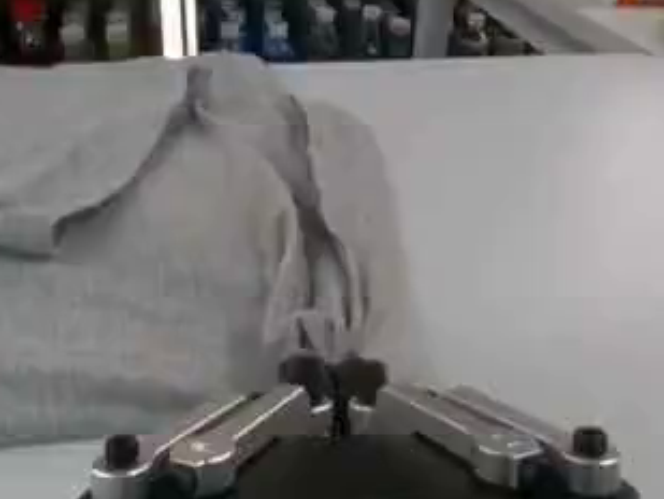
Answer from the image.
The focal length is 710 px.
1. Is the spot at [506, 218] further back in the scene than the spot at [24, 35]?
nope
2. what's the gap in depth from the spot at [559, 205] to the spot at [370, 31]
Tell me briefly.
0.919 meters farther.
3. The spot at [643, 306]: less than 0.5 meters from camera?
yep
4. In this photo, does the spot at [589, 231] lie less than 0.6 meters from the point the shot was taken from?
yep
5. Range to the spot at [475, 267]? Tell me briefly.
About 0.250 meters from the camera.
